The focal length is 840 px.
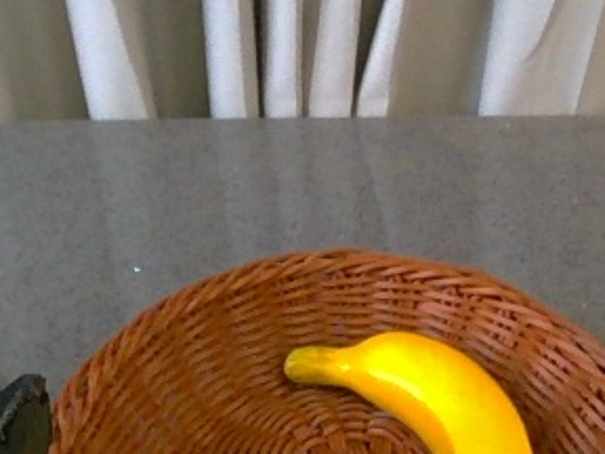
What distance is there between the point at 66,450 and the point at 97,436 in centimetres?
1.9

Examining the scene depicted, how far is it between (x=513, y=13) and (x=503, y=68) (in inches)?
1.76

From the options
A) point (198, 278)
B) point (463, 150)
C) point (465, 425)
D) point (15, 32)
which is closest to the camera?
point (465, 425)

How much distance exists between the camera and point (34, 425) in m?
0.095

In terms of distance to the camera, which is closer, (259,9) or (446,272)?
(446,272)

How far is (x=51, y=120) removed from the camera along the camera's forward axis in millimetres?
702

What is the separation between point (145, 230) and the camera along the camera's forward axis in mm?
535

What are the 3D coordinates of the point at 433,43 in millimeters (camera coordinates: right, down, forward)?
(100, -140, 632)

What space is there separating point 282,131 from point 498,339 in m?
0.313

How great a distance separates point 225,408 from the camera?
377 mm

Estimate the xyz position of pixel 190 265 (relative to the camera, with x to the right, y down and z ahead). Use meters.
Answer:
(-0.067, 0.023, 0.502)

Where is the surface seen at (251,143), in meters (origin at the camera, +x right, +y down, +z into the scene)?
(-0.038, -0.062, 0.622)

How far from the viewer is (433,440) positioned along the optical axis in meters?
0.332

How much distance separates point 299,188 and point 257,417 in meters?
0.223

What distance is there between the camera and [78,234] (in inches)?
20.99

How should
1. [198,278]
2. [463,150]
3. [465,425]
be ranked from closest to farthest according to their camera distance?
[465,425] < [198,278] < [463,150]

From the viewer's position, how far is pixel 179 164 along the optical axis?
599 millimetres

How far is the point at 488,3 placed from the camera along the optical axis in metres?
0.617

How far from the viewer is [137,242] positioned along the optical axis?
522mm

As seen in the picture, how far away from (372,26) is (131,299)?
278 mm

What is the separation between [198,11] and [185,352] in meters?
0.342

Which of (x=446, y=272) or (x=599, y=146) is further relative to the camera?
(x=599, y=146)

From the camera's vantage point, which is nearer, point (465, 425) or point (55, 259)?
point (465, 425)
